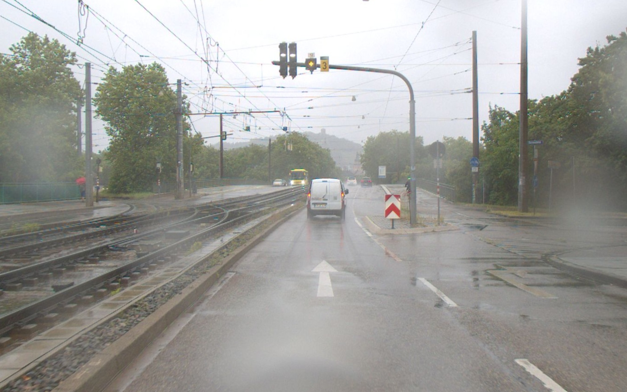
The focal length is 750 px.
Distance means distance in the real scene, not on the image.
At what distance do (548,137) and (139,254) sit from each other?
112 ft

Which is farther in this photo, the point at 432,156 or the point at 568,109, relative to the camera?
the point at 568,109

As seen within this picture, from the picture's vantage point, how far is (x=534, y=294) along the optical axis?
34.9 feet

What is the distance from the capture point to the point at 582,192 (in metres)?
46.5

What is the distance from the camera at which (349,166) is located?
2482 centimetres

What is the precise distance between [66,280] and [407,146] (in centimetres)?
1468

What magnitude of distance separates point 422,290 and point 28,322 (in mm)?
17725

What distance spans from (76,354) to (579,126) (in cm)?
4413

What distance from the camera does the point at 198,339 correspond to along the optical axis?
749 cm

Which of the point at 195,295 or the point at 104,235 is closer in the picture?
the point at 195,295

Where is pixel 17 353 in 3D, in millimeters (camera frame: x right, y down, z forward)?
(-2363, 1199, 6055)

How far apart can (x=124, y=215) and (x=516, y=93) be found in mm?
20918

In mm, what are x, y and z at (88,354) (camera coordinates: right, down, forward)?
(-1788, 1200, 6016)

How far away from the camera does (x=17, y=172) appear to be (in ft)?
177

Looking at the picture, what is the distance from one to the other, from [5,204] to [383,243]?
31.3m

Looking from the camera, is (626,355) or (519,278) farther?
(519,278)

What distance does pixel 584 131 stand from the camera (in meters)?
47.3

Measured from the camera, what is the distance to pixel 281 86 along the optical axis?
26429mm

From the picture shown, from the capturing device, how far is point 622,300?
10145 millimetres

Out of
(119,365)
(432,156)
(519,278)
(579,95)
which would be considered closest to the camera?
(119,365)

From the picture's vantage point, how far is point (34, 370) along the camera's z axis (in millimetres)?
5420

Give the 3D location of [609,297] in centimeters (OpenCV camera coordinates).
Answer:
(409, 134, 1025)

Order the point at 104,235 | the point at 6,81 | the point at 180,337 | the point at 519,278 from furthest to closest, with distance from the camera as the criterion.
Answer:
the point at 6,81 > the point at 104,235 > the point at 519,278 > the point at 180,337
